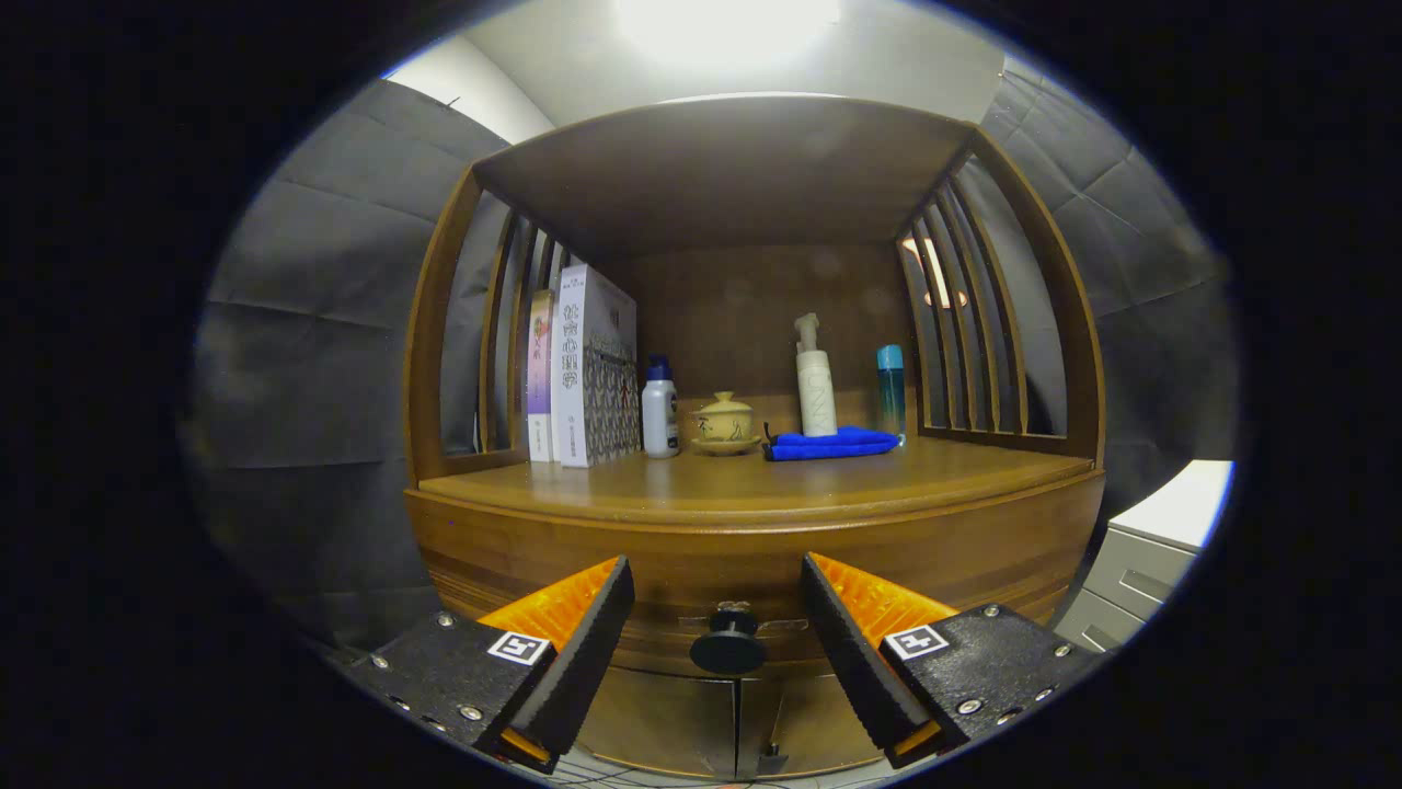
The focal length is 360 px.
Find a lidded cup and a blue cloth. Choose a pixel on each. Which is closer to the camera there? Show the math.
Lidded cup: pixel (725, 422), depth ≈ 40.4 cm
Blue cloth: pixel (832, 442), depth ≈ 34.3 cm
Compare the depths: 34.3 < 40.4
Closer to the camera: blue cloth
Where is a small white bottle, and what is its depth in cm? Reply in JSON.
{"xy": [659, 408], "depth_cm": 40.9}
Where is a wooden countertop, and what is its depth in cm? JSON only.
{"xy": [768, 482], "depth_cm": 24.9}
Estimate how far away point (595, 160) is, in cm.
27.8
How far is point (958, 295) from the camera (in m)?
0.328
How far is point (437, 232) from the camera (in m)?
0.219
